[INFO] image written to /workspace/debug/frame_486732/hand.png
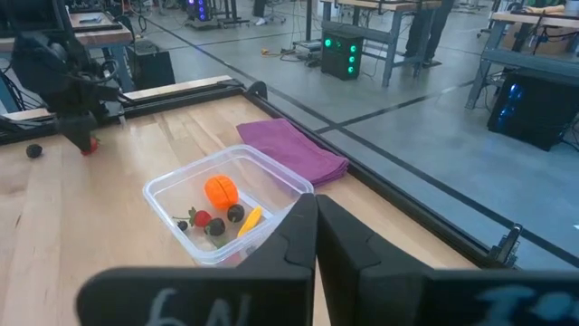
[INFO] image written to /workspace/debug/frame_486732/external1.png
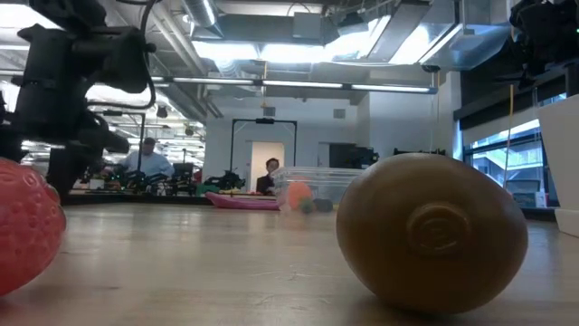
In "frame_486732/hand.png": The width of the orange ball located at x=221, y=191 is 43 mm.
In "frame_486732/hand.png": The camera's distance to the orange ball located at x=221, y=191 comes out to 411 mm.
